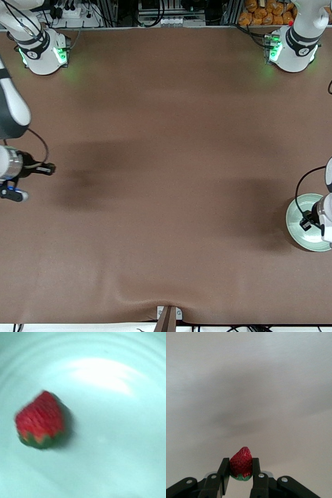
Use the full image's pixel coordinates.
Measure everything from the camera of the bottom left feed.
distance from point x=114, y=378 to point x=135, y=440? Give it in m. 0.045 metres
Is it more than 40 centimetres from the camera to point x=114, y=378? No
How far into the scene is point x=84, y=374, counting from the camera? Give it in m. 0.213 metres
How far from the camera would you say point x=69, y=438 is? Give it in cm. 22.1 centimetres
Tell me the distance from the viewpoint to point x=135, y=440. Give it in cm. 20.8 centimetres
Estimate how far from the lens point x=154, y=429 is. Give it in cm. 20.4 centimetres
